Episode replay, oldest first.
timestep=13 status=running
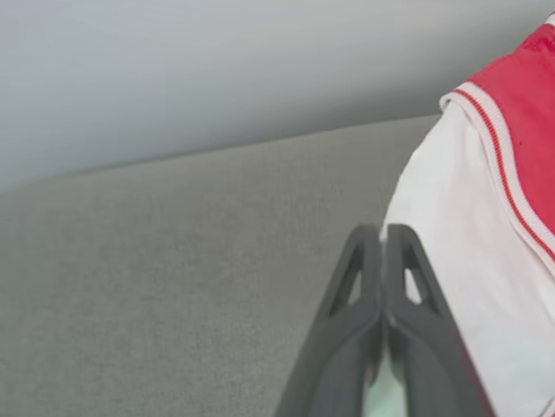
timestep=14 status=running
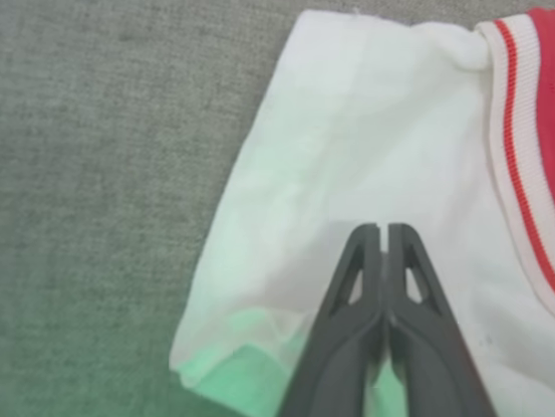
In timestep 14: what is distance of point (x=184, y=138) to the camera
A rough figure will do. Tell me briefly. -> Point (x=184, y=138) has a depth from the camera of 5 inches.
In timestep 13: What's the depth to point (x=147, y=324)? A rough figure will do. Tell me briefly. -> Relative to the camera, point (x=147, y=324) sits at a depth of 13 inches.
